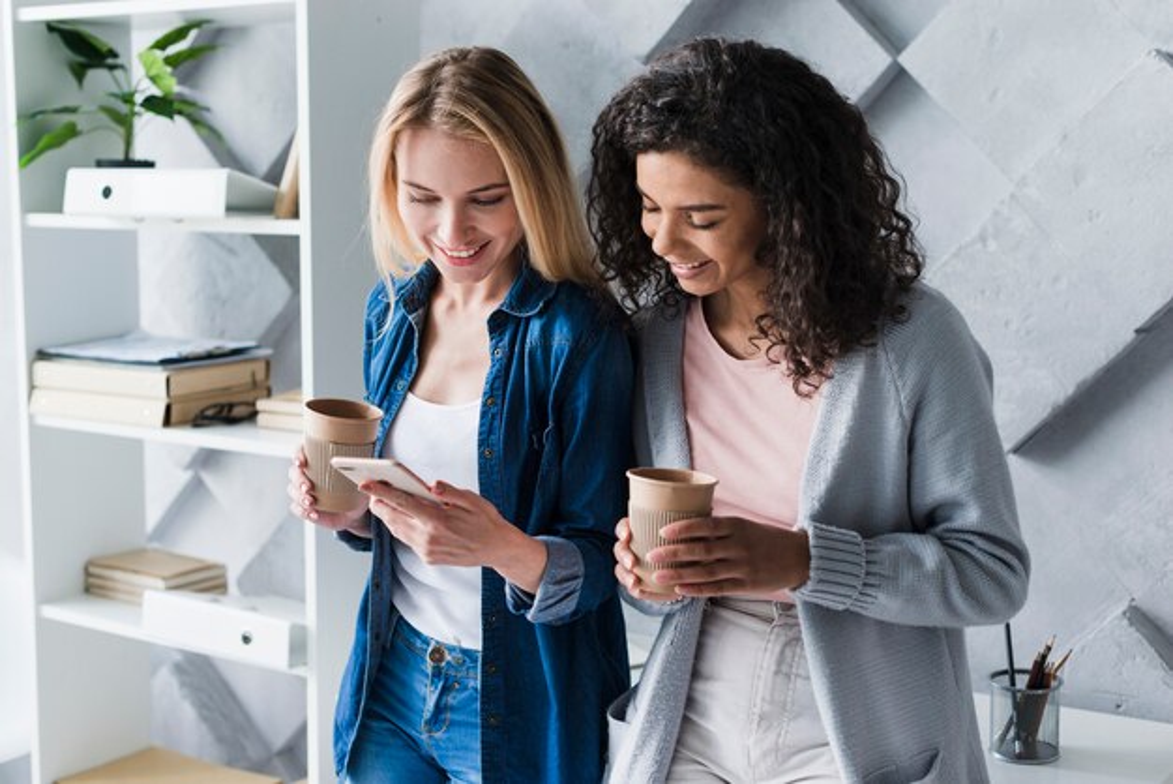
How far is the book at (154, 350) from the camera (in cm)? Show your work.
Opposite edges: (38, 349), (269, 349)
Real size: about 38.8 cm
Size in pixels = 269 - 38 = 231 px
Focal length: about 1480 px
Depth = focal length * real size / size in pixels = 1480 * 38.8 / 231 = 248.6 cm
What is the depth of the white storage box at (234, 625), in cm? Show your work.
Opposite edges: (142, 625), (307, 635)
Real size: about 26.3 cm
Size in pixels = sqrt((307 - 142)^2 + (635 - 625)^2) = 165 px
Depth = focal length * real size / size in pixels = 1480 * 26.3 / 165 = 235.9 cm
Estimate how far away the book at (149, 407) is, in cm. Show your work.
Opposite edges: (29, 407), (254, 407)
Real size: about 36.9 cm
Size in pixels = 254 - 29 = 225 px
Depth = focal length * real size / size in pixels = 1480 * 36.9 / 225 = 242.7 cm
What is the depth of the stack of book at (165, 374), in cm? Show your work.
Opposite edges: (31, 378), (269, 378)
Real size: about 39.4 cm
Size in pixels = 269 - 31 = 238 px
Depth = focal length * real size / size in pixels = 1480 * 39.4 / 238 = 245.0 cm
